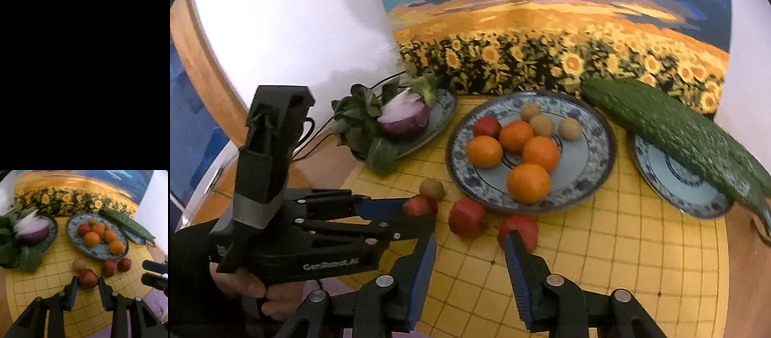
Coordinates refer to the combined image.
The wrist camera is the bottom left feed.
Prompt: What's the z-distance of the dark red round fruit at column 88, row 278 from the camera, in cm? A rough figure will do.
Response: 11 cm or so.

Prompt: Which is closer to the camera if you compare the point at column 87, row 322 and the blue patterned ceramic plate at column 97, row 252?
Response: The point at column 87, row 322 is closer to the camera.

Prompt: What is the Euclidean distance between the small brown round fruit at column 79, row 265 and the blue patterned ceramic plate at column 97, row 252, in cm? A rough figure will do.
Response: Roughly 6 cm in a straight line.

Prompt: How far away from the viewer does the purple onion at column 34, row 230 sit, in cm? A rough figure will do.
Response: 10 cm from the camera.

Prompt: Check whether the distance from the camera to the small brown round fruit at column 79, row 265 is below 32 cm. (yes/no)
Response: yes

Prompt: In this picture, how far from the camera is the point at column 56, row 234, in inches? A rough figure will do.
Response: Approximately 6 in.

